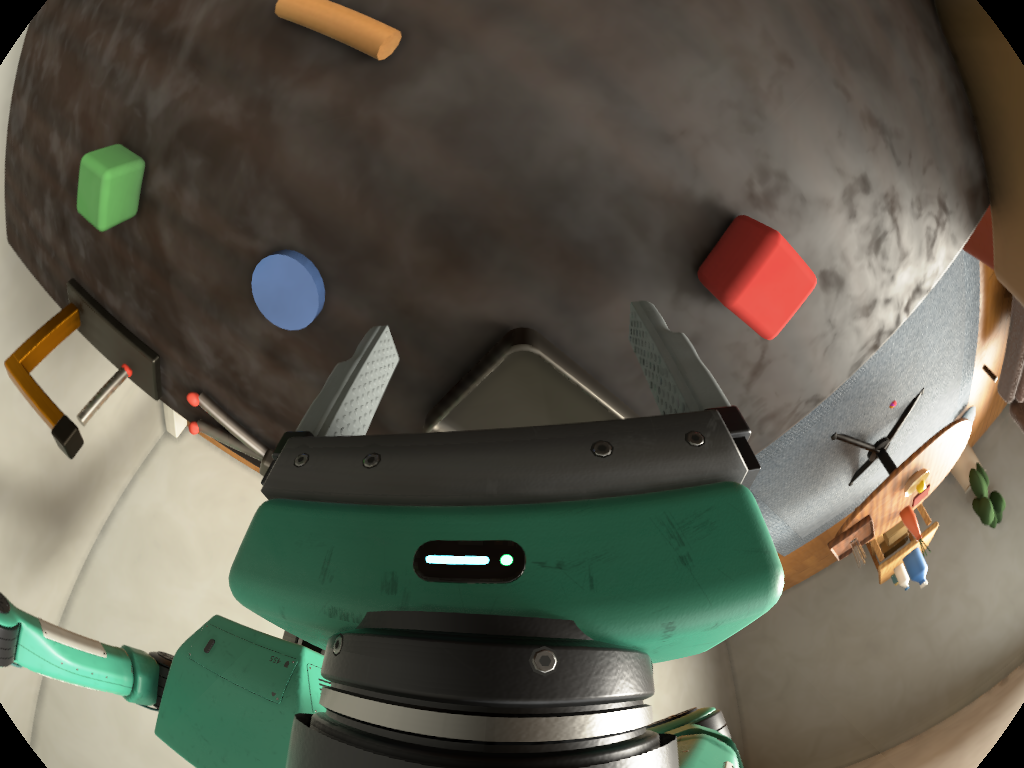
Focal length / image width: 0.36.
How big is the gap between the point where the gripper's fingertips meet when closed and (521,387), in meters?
0.06

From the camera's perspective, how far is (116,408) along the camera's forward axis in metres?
0.84

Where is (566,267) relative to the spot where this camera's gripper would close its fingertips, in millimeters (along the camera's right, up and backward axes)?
(29, 33, -10)

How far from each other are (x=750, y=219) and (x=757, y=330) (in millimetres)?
55

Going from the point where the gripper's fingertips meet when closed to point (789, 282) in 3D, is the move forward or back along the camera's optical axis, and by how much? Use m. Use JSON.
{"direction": "back", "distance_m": 0.033}

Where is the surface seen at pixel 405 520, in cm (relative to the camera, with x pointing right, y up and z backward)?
(-2.0, -2.5, -6.3)

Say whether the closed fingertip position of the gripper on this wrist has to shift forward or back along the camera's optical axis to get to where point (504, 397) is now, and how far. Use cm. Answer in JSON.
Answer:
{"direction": "forward", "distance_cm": 5.8}

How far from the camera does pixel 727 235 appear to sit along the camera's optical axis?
0.15 meters

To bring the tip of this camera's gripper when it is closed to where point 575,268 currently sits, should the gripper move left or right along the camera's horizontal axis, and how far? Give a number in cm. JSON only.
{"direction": "right", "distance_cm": 3.3}

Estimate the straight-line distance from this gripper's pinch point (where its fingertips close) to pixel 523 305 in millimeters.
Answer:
30

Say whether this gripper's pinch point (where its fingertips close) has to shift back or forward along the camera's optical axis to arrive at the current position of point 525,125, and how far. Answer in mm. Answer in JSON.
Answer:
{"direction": "back", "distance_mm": 32}

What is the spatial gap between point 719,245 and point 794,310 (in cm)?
5.0

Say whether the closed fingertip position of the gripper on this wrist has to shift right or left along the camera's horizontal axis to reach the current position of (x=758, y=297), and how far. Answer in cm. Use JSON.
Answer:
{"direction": "right", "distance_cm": 11.4}

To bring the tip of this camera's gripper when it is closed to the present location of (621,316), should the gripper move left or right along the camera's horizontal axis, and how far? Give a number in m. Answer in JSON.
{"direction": "right", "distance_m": 0.061}

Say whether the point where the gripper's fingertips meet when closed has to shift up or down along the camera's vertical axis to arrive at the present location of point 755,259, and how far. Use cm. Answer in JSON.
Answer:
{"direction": "up", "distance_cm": 3.0}

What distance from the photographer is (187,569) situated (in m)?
1.09

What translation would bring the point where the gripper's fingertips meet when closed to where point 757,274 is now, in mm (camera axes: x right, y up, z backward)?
(110, 24, 33)

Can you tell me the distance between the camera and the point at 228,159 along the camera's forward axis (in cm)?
12.8

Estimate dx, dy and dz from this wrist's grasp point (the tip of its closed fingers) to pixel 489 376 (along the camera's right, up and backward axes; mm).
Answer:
(-11, -20, -49)

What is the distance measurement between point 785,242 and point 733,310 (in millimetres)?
42
